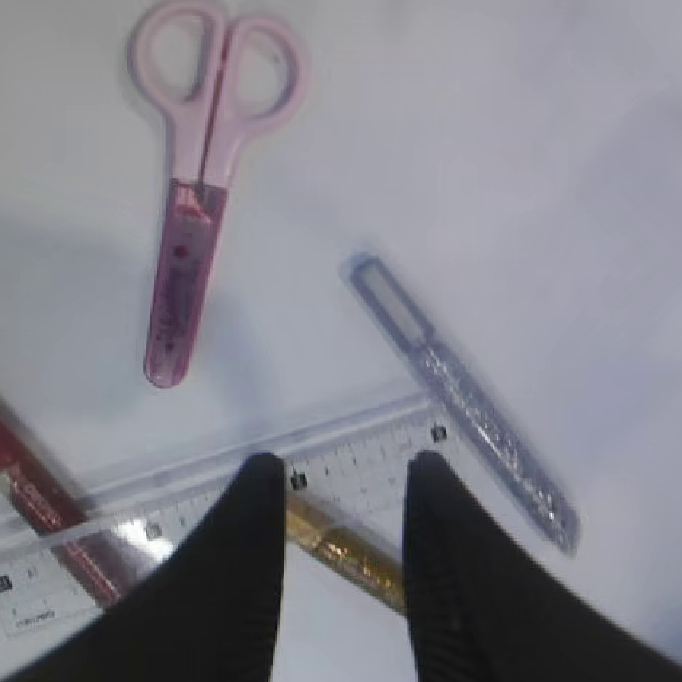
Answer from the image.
wrist-cam vertical offset from the tool axis to the pink scissors at pixel (198, 179) ... 3 cm up
range to the red glue stick at pixel (28, 485) from gripper tips ... 15 cm
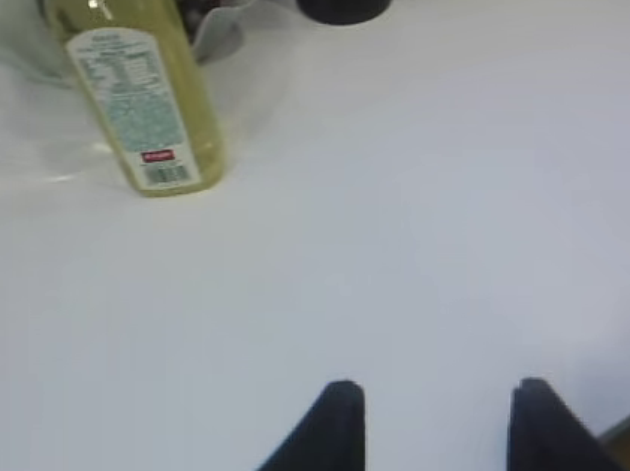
range to the bottle at pixel (138, 82) from gripper tips ... 34 cm
